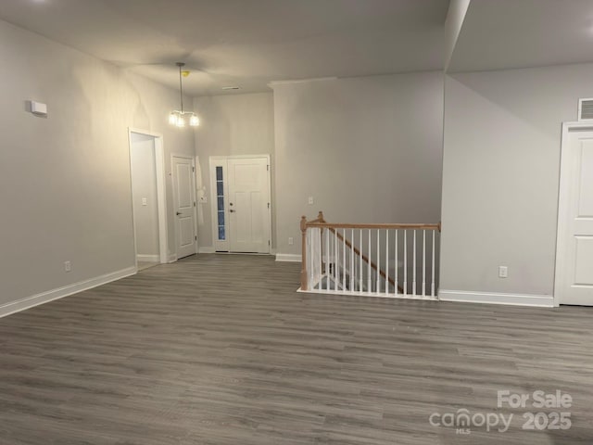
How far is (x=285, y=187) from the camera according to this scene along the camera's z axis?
726 centimetres

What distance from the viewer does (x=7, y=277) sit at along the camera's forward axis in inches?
173

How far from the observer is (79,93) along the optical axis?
5.32 m

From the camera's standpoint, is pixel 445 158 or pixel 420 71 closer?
pixel 445 158

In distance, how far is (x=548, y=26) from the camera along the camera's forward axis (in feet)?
9.98

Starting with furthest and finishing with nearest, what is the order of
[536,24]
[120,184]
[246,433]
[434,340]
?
[120,184] > [434,340] > [536,24] > [246,433]

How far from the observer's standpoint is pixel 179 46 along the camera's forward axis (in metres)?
5.09

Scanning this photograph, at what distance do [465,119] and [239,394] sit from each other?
3721mm

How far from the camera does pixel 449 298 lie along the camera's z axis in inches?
185

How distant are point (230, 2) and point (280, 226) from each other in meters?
4.16

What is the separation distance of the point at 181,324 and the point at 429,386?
246cm

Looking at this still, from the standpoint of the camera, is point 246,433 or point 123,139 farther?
point 123,139

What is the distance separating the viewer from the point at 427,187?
658 centimetres

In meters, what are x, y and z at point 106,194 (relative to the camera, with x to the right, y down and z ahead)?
(-2.78, -0.41, 5.81)

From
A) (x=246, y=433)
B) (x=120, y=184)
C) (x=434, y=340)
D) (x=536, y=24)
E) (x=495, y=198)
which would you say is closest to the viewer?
(x=246, y=433)

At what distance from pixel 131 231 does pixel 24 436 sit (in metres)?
4.39

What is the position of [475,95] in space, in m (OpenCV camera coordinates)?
(2.00, -1.42, 4.43)

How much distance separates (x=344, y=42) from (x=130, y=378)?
4383mm

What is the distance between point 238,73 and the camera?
635 cm

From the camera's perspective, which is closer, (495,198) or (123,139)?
(495,198)

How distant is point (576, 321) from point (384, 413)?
9.19ft

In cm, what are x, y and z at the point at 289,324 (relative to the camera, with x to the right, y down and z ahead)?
(-7, 102, 401)

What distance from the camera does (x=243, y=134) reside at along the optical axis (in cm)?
791
